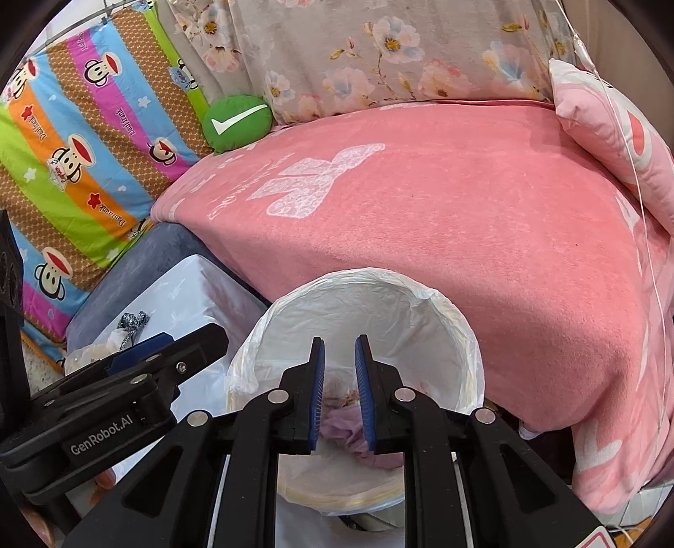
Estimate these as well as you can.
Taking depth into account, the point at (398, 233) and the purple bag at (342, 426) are 28 centimetres apart.
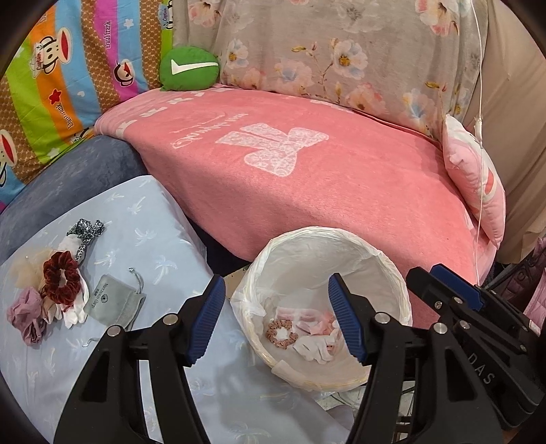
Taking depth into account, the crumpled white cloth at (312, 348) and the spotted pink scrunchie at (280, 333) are 8 centimetres apart.
